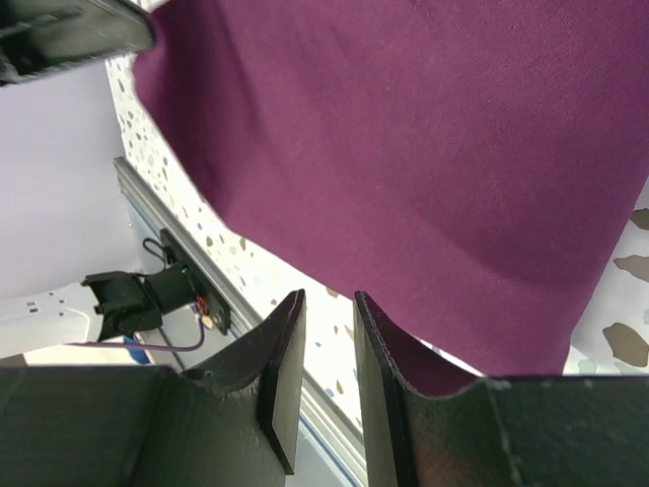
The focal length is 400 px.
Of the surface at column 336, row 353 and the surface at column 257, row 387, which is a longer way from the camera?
The surface at column 336, row 353

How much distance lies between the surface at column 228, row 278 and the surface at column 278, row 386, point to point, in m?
About 0.454 m

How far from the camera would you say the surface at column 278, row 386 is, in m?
About 0.081 m

